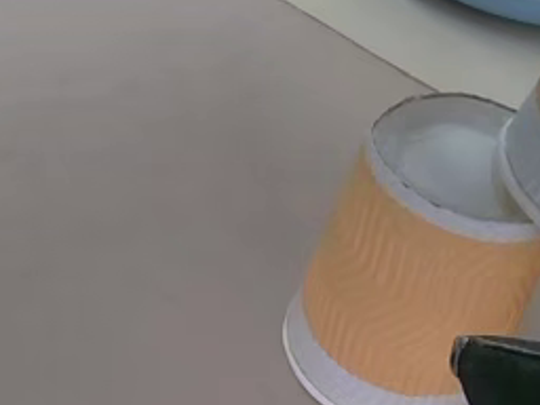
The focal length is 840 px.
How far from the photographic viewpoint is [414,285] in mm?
224

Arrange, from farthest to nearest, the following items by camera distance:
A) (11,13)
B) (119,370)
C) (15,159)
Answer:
(11,13)
(15,159)
(119,370)

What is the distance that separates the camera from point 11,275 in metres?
0.291

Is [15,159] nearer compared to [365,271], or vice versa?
[365,271]

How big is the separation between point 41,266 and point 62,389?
54 mm

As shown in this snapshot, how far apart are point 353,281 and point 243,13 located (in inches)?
8.83

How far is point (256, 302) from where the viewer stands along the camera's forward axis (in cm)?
29.8

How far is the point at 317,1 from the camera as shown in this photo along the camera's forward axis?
44.2 cm

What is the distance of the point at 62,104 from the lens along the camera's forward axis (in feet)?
1.188

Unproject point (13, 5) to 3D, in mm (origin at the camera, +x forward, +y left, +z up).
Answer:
(410, 125, 97)

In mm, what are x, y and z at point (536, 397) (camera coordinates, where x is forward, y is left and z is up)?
(89, -27, -20)

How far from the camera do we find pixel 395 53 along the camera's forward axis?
0.416 meters

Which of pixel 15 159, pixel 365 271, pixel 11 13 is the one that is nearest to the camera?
pixel 365 271

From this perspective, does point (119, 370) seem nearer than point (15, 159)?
Yes

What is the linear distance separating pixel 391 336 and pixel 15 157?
6.99 inches

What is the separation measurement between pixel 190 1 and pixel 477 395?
356mm

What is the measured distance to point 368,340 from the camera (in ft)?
0.792

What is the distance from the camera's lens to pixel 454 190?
22.2 centimetres

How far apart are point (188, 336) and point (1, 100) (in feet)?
0.482

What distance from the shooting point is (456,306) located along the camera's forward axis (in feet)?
0.744

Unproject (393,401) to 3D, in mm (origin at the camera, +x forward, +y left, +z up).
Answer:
(255, -37, -60)

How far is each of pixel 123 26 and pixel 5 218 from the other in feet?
0.445
